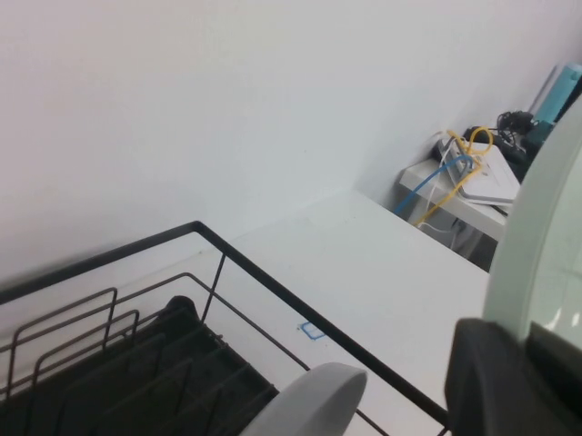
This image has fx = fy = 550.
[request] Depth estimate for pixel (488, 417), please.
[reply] about 7.7 centimetres
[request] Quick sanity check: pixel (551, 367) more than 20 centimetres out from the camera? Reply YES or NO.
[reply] NO
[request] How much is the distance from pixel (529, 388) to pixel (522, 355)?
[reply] about 1.3 centimetres
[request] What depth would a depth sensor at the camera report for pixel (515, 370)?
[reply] about 8.9 centimetres
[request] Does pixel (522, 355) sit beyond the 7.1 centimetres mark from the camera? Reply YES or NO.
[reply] YES
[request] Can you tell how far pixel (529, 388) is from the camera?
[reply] about 8.3 centimetres
